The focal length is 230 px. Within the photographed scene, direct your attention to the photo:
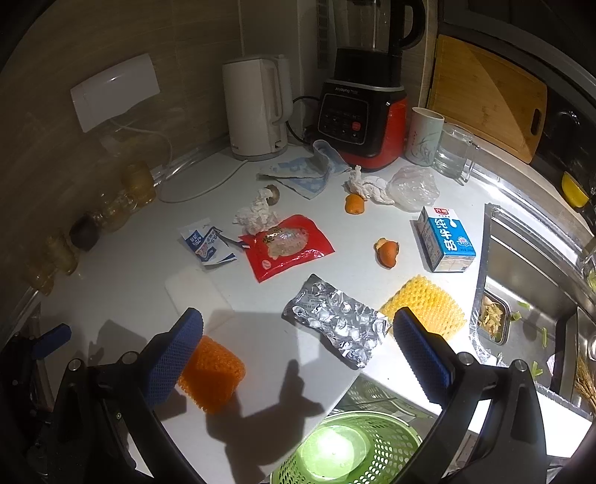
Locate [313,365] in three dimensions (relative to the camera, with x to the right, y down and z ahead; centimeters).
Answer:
(1.8, 13.0, 22.6)

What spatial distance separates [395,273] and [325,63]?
55.7 cm

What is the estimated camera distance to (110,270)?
12.51 inches

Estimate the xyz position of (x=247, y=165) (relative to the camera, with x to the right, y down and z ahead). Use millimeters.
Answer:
(-118, -192, 517)

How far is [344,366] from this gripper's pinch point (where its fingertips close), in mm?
143

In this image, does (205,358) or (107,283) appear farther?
(107,283)

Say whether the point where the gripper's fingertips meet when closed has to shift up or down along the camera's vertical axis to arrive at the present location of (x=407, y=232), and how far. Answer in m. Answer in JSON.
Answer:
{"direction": "up", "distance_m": 0.058}

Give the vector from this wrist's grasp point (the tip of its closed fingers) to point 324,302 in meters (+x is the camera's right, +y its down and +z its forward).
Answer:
(0.031, 0.030, 0.134)

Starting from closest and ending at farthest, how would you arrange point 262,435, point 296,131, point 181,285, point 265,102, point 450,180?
point 262,435 < point 181,285 < point 265,102 < point 450,180 < point 296,131

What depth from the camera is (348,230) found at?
0.358 metres

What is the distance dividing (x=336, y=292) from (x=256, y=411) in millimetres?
164

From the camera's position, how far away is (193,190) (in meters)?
0.458

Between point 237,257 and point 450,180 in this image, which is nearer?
point 237,257

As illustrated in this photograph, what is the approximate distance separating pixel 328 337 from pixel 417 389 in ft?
0.407

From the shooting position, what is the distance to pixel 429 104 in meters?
0.521

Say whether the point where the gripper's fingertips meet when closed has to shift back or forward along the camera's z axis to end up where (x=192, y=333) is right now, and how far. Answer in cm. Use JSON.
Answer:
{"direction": "back", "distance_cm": 3.4}

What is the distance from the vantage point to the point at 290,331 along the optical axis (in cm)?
25.5

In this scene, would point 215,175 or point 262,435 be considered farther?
point 215,175

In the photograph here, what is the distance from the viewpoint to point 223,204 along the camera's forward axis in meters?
0.418

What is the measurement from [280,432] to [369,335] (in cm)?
14.6

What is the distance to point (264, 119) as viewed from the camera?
452mm

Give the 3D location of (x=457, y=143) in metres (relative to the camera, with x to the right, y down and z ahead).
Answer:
(0.389, -0.248, 0.418)

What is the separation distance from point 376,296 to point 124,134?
58.0 cm

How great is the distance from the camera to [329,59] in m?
0.470

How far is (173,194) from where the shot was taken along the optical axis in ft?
1.495

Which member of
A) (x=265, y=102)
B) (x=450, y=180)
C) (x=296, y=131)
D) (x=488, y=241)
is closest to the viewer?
(x=488, y=241)

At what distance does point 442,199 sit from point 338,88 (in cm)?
32.2
